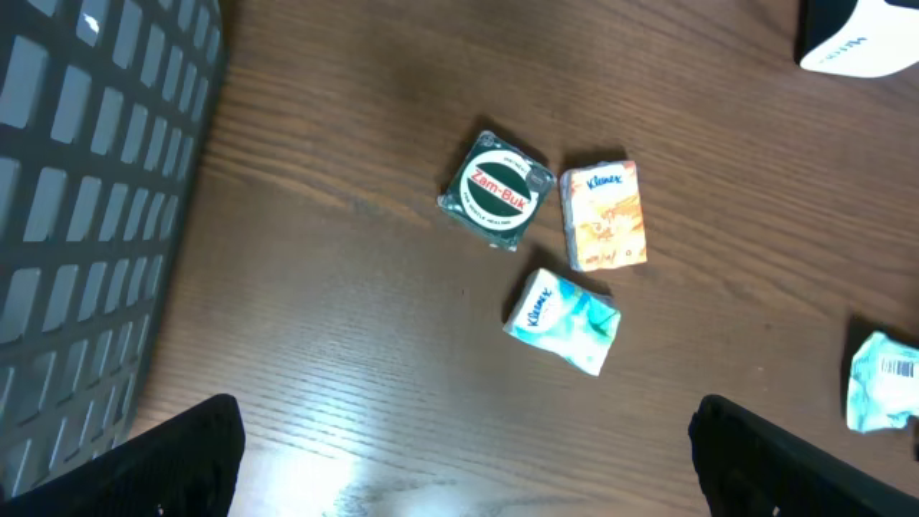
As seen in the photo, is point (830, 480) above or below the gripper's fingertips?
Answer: below
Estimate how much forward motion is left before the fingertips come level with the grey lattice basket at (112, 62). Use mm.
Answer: roughly 122 mm
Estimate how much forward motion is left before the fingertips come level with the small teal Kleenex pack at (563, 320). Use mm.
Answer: roughly 200 mm
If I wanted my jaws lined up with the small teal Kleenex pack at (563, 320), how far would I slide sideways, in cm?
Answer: right by 7.0 cm
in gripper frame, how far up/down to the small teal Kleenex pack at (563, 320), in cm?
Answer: down by 10.8 cm
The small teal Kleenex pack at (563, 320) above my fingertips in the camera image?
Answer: yes
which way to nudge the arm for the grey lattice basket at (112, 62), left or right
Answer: left
